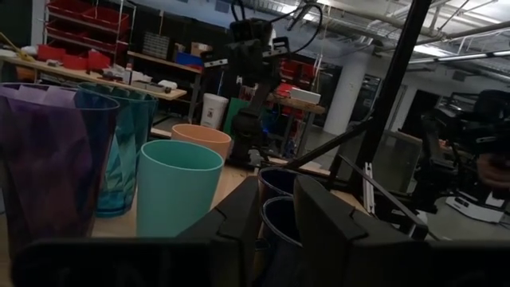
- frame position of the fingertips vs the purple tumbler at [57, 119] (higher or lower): Lower.
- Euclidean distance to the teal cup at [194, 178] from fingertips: 12.8 cm.
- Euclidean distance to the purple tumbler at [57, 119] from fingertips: 19.2 cm.
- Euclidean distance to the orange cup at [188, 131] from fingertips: 25.6 cm.
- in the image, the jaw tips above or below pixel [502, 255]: Above.
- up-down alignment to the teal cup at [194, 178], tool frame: Down by 4.6 cm.
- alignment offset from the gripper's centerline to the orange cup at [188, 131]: Left by 10.1 cm, then down by 4.4 cm.
